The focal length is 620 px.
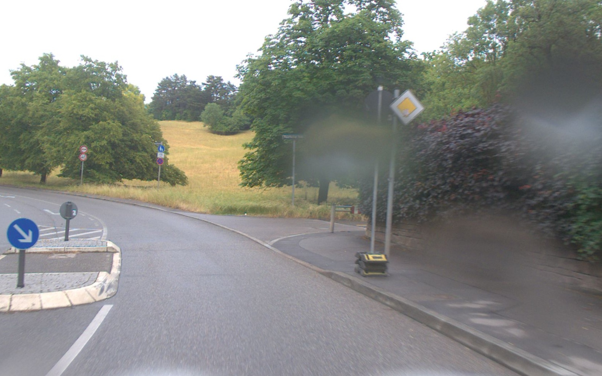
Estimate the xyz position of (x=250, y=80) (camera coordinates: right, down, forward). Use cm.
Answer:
(-272, -555, 3352)

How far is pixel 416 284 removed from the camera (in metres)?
9.12

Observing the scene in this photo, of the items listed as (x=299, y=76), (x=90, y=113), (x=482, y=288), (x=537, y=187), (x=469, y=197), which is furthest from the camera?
(x=90, y=113)

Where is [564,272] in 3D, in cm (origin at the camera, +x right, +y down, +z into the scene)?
(392, 120, 931)

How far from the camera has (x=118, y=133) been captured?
54562 millimetres

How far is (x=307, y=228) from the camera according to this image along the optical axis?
22.0 m

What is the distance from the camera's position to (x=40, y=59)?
65.2 m

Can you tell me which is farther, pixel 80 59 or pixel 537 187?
pixel 80 59

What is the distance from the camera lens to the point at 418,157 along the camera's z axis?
1383cm

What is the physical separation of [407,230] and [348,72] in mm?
20456

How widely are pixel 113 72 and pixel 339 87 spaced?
1305 inches

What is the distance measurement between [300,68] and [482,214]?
22.5 m

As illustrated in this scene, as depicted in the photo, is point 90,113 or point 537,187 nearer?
point 537,187

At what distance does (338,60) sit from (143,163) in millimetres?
28009

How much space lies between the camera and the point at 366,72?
3265cm

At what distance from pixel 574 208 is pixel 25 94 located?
65.8m

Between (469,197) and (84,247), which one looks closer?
(469,197)

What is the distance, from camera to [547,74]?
114 feet

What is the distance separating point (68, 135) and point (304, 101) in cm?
3205

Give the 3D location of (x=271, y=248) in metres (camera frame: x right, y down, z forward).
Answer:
(-0.71, 1.41, 15.03)

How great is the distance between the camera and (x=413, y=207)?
1380cm

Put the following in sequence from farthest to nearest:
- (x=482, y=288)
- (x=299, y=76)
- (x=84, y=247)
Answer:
(x=299, y=76), (x=84, y=247), (x=482, y=288)

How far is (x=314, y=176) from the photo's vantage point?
113 ft
